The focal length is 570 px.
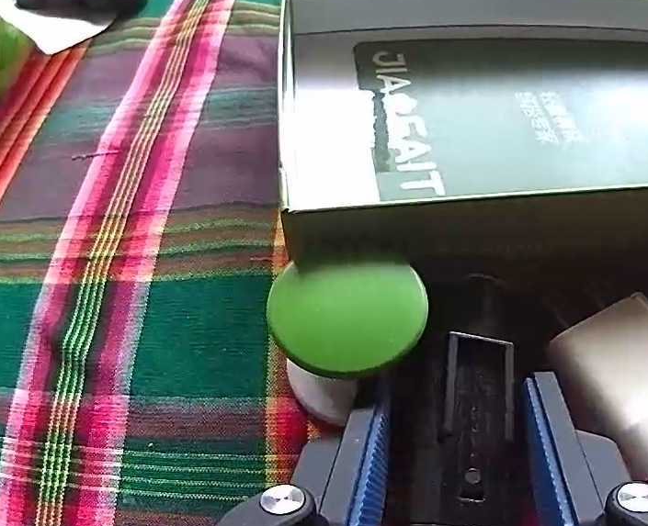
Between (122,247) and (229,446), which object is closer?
(229,446)

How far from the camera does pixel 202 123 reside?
0.207 meters

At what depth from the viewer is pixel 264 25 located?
0.815 feet

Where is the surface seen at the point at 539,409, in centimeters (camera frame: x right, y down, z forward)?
(4.1, 2.9, 10.1)

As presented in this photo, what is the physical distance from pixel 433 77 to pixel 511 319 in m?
0.122

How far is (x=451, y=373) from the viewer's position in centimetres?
11.4

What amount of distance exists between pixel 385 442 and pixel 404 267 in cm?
3.8

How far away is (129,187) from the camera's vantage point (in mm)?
189

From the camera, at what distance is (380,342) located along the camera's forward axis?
11.1 cm

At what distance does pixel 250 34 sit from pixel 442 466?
0.207 metres

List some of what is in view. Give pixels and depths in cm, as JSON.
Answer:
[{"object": "black oblong block", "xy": [461, 448], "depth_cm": 10.7}, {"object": "green-lidded tub", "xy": [346, 306], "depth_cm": 11.7}]

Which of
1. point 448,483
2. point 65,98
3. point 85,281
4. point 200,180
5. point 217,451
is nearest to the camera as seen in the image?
point 448,483

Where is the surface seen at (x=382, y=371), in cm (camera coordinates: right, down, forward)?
(1.1, 2.1, 11.0)

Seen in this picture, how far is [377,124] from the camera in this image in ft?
0.638

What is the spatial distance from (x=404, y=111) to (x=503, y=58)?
2.35 inches

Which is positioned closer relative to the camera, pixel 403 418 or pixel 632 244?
pixel 403 418

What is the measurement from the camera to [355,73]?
0.216 m

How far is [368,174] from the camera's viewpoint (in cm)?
17.8
